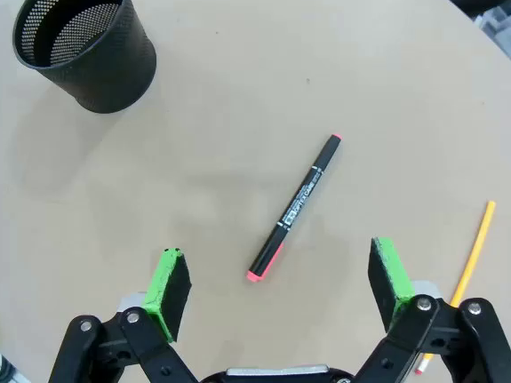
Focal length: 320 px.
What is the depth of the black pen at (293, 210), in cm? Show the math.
True size ≈ 13.3 cm
Endpoints: (252, 281), (338, 135)
Size in the image = √((338 - 252)² + (281 - 135)²) = 169 px
Distance from the camera = focal length · true size / size in the image = 320 · 13.3 / 169 = 25.2 cm
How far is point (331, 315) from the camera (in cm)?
24.8
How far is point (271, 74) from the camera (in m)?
0.257
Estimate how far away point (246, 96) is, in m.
0.252
